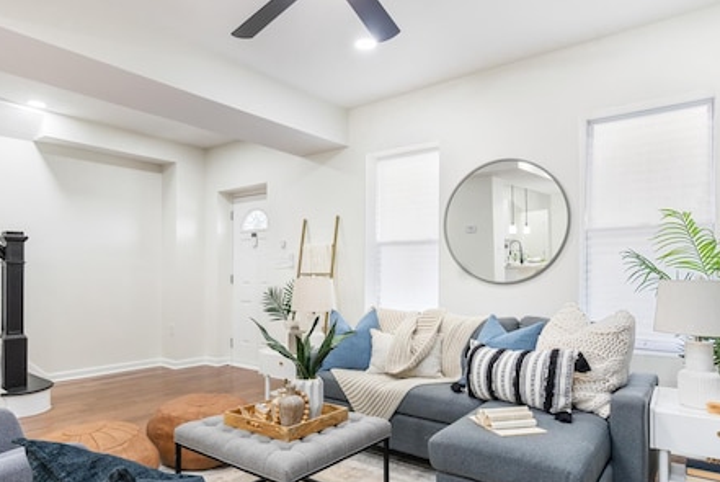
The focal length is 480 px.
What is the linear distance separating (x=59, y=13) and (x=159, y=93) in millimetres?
791

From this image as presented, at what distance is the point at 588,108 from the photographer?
3.71 meters

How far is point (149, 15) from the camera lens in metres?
3.13

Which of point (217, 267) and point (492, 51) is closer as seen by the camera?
point (492, 51)

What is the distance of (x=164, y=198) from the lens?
6.27 meters

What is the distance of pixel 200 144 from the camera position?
246 inches

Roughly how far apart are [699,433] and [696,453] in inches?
3.6

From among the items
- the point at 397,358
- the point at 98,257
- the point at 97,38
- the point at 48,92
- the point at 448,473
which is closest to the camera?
the point at 448,473

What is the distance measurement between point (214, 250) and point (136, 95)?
315 centimetres

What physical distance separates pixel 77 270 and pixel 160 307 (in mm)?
1167

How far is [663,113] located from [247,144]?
167 inches

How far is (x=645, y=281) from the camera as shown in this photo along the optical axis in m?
3.33

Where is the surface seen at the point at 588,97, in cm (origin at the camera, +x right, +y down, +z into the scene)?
(162, -102, 372)

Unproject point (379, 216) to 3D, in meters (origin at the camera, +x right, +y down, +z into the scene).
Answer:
(0.17, -0.23, 4.73)

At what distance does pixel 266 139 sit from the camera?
181 inches

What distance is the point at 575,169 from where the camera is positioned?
3727 mm

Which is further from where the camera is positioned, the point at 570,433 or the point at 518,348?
the point at 518,348

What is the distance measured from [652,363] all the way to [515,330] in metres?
0.90

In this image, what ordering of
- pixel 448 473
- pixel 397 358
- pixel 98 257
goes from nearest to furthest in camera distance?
pixel 448 473
pixel 397 358
pixel 98 257

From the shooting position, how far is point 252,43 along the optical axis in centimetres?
355

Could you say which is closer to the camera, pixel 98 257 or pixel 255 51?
pixel 255 51

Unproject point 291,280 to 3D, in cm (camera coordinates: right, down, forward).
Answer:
(-80, 45, 544)

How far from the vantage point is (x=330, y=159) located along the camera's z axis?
504cm
